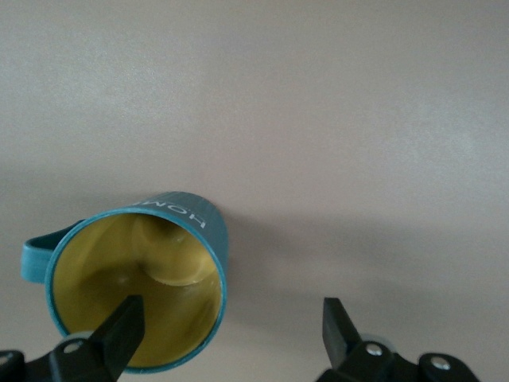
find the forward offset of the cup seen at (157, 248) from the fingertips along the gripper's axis 3.0 inches more.
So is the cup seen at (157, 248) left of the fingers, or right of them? My answer: left.
